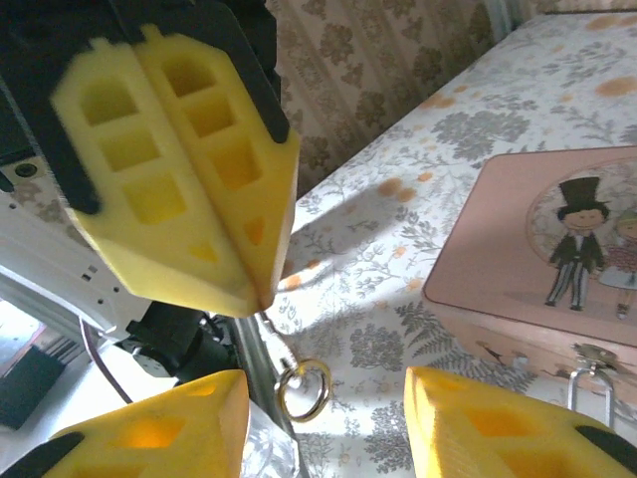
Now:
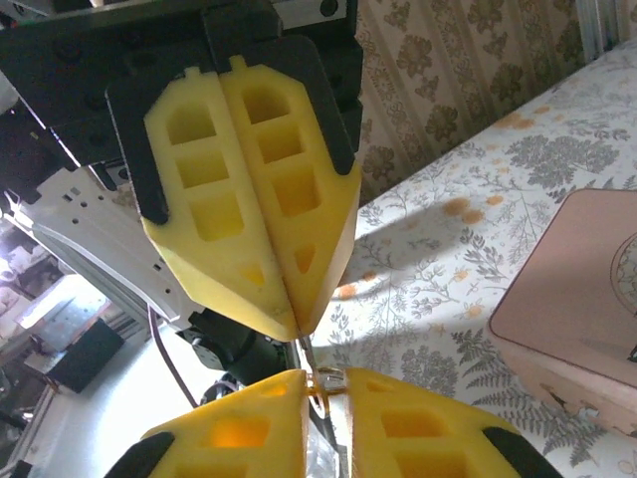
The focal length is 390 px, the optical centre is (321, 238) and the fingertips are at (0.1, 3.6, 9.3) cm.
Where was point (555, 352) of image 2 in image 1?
[484, 307]
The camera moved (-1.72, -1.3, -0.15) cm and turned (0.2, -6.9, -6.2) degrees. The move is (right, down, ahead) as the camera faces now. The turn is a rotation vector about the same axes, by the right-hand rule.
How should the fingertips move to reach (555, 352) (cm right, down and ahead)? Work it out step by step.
Same point in image 1: (484, 307)
Lens distortion: small, but the point shifts too little to triangulate reliably
Depth by eye ≈ 26.6 cm
Right of the camera ≈ 16.2 cm
Down from the camera ≈ 7.8 cm
Offset = (right, down, depth) − fingertips = (16.2, 7.8, 26.6) − (0.1, 3.6, 9.3) = (16.1, 4.2, 17.3) cm
If I closed now, would that point be between the fingertips? no
